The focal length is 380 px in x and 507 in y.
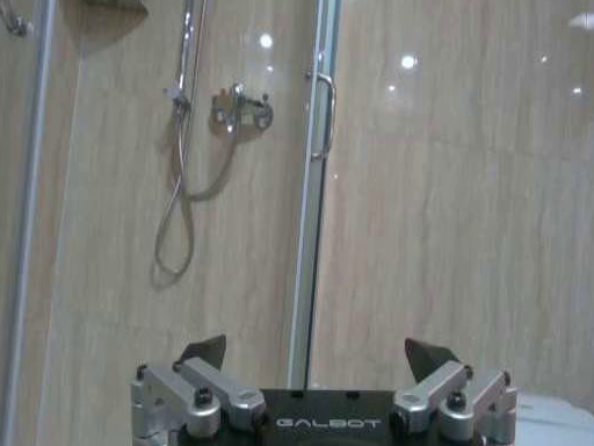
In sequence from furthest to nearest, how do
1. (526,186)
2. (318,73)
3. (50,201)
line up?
(526,186) > (50,201) > (318,73)

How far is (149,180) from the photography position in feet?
3.956

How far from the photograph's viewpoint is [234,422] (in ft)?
0.422

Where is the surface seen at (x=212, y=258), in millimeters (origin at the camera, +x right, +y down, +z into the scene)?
(-266, 82, 1196)

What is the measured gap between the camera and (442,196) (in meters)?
1.238

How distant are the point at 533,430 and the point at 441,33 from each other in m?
0.939

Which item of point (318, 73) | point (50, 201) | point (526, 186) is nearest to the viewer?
point (318, 73)

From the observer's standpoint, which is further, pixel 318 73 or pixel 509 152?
pixel 509 152

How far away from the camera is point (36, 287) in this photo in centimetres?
109.9

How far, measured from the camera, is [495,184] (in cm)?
124.5

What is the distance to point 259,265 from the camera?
1.201 m

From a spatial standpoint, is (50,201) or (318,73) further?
(50,201)

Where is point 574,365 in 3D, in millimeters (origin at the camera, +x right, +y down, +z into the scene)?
(888, 340, 1197)

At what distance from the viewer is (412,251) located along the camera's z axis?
1.222 metres

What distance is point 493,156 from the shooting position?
1252mm

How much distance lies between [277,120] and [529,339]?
971 mm

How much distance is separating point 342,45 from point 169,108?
0.589 metres

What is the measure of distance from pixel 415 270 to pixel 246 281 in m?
0.545

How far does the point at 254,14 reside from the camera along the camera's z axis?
1.262 metres

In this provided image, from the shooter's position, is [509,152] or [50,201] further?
[509,152]

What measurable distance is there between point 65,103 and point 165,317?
58.9cm

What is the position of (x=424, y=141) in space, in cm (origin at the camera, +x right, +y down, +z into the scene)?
(42.3, -20.6, 125.1)

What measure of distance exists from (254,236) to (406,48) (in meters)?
0.696
